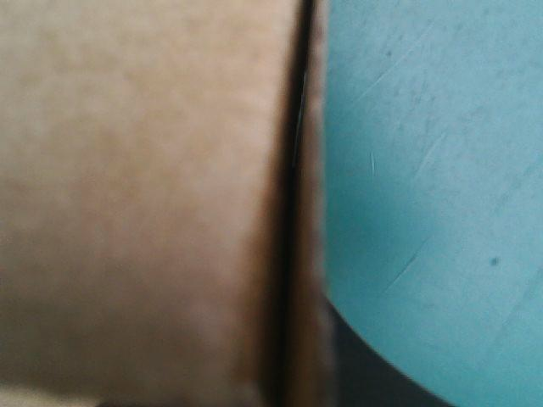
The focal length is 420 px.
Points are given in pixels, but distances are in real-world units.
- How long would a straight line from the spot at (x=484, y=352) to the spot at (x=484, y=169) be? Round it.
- ~9 centimetres
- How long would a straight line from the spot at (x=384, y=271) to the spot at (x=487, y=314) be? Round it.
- ~5 centimetres
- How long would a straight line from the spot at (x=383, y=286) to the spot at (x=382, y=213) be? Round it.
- ~4 centimetres
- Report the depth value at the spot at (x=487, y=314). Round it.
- ~21 centimetres
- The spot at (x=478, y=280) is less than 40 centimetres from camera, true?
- yes
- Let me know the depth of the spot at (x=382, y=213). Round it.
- ~21 centimetres
